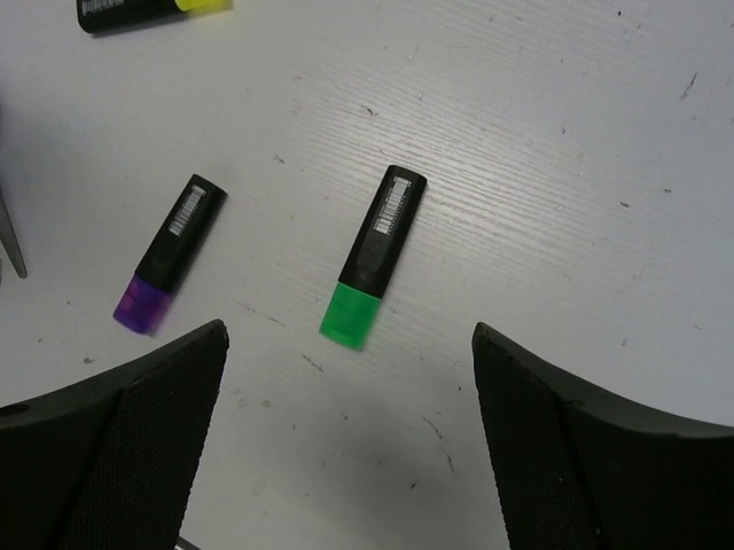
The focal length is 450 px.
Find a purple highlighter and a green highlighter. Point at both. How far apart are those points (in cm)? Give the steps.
Purple highlighter: at (162, 269), depth ≈ 27.4 cm
Green highlighter: at (368, 269), depth ≈ 25.0 cm
Offset in the image plane ≈ 12.6 cm
Depth offset = 27.4 - 25.0 = 2.4 cm
Straight-line distance = sqrt(offset in the image plane^2 + depth offset^2) = sqrt(12.6^2 + 2.4^2) = 12.8 cm
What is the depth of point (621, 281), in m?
0.239
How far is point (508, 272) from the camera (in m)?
0.250
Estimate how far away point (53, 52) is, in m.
0.308
